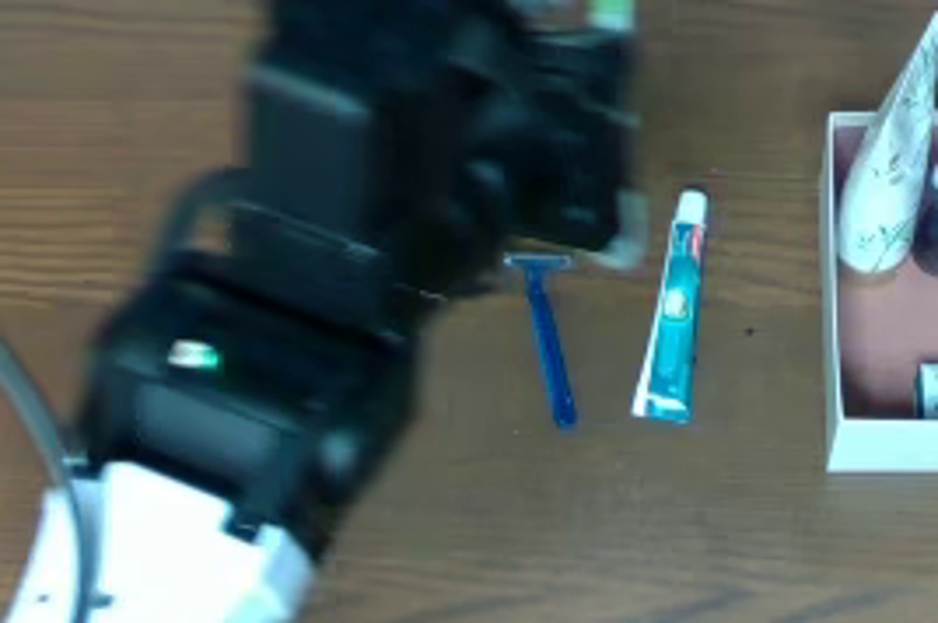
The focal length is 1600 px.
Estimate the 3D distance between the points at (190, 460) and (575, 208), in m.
0.192
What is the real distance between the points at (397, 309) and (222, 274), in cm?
5.5
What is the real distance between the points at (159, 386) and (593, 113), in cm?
18.3
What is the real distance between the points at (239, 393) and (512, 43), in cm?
19.5
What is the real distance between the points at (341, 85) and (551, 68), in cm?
14.2
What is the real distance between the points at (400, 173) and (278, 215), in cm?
3.8
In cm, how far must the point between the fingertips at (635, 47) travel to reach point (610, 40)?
4.4
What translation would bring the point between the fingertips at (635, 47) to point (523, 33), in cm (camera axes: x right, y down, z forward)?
-4.0, 0.8, -5.9
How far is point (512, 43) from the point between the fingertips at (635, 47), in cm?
8.2
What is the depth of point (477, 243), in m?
0.541
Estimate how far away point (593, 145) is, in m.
0.565
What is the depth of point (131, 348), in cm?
46.1
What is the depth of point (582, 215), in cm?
58.7
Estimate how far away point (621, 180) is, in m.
0.569
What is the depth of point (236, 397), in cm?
45.6
